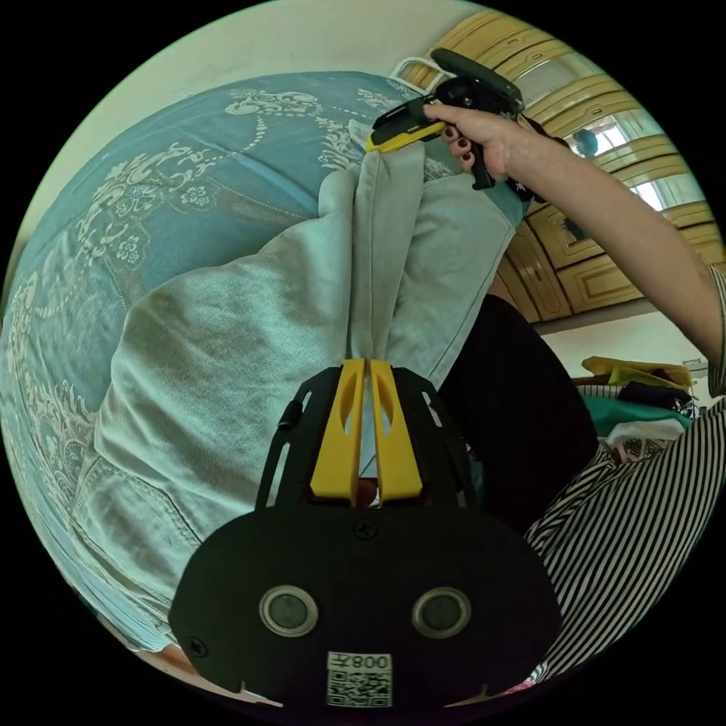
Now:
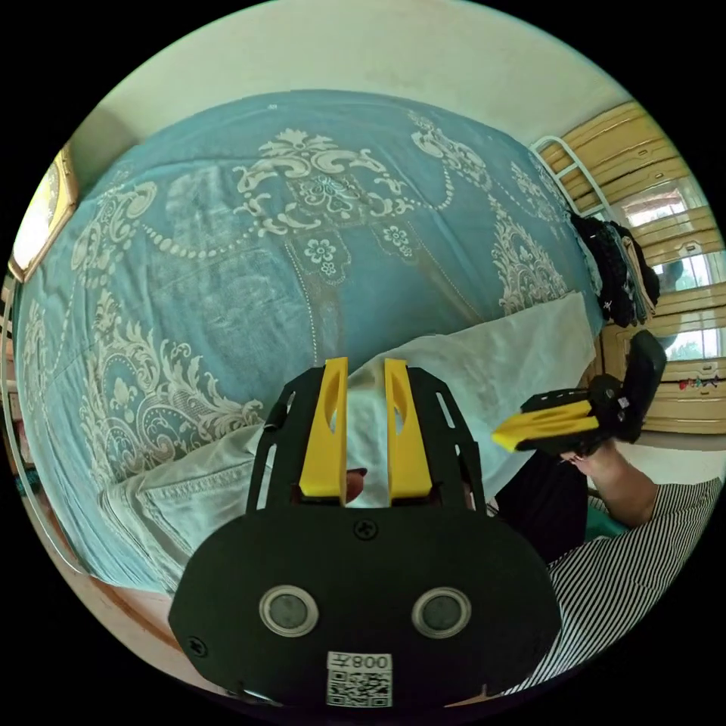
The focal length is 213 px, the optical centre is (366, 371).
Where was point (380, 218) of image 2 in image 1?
[178, 189]
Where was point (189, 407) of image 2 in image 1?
[78, 432]
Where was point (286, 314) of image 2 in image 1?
[109, 315]
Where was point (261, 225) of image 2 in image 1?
[90, 256]
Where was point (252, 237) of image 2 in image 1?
[85, 270]
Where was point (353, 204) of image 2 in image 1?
[155, 193]
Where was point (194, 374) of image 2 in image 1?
[73, 402]
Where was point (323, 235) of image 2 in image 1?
[129, 233]
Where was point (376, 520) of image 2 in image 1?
on the gripper
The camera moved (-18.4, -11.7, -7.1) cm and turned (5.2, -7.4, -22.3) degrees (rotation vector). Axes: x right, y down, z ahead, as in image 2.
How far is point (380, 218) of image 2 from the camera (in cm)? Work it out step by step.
Same point in image 1: (178, 189)
Lens distortion: too large to triangulate
Depth ≈ 32.5 cm
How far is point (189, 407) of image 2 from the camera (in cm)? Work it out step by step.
Same point in image 1: (78, 432)
Lens distortion: too large to triangulate
Depth ≈ 23.9 cm
